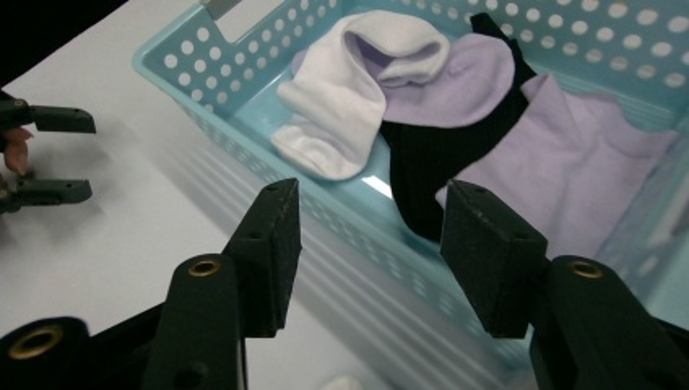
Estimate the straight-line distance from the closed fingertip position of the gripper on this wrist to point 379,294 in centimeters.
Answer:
10.6

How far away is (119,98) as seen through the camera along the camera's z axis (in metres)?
0.343

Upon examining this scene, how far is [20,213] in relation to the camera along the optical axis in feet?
0.958

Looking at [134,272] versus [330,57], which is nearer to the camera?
[134,272]

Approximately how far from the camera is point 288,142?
25.5cm

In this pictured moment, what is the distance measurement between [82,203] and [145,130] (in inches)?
3.11

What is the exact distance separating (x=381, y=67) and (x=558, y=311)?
0.787 feet

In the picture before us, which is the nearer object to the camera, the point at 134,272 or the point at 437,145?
the point at 437,145

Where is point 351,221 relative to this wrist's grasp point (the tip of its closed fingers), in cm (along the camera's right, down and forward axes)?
(-0.6, 0.4, 2.5)

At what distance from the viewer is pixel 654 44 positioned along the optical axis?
20.1 centimetres

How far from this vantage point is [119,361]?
0.205 ft

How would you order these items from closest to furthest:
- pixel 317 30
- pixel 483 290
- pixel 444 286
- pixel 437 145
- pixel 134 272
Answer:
pixel 483 290
pixel 444 286
pixel 437 145
pixel 134 272
pixel 317 30

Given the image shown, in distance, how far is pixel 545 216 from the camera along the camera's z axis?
0.611 feet

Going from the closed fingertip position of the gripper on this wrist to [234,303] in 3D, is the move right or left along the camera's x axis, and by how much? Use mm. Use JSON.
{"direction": "left", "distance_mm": 27}

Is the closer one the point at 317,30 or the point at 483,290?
the point at 483,290

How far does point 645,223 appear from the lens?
0.495ft

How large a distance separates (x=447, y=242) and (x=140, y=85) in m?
0.360

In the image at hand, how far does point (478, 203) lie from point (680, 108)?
218 millimetres

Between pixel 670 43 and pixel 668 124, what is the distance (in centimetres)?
4.8

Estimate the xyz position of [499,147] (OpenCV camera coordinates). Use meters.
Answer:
(0.093, -0.028, 0.211)

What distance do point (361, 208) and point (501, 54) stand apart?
13.0 cm

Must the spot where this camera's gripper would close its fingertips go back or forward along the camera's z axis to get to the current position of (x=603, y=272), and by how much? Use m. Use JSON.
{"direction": "back", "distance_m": 0.045}

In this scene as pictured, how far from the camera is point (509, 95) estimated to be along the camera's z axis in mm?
221

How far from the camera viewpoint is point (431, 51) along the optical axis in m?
0.226

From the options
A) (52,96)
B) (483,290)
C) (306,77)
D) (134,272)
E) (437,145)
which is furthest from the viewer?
(52,96)

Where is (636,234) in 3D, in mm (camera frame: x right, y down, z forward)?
(128, 18, 154)

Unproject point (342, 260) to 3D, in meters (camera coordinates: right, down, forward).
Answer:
(-0.001, 0.041, 0.219)
